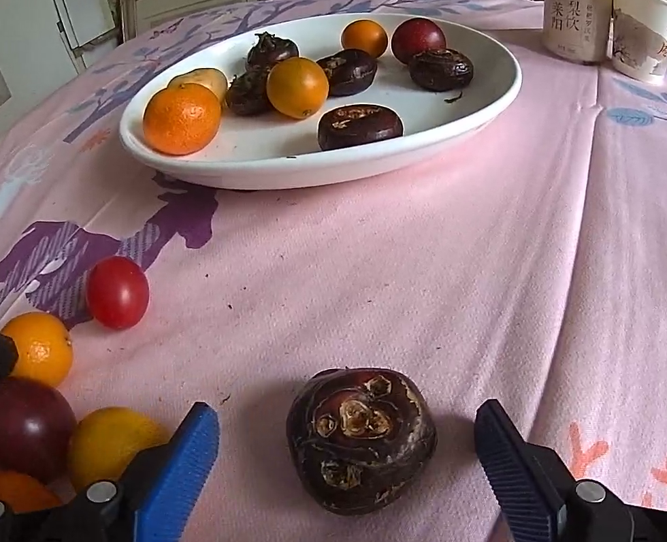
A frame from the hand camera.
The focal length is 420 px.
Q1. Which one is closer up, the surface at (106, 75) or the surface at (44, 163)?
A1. The surface at (44, 163)

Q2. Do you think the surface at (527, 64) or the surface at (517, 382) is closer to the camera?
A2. The surface at (517, 382)

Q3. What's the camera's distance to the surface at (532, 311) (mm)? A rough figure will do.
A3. 138 millimetres

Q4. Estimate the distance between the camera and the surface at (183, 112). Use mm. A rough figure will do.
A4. 208 millimetres

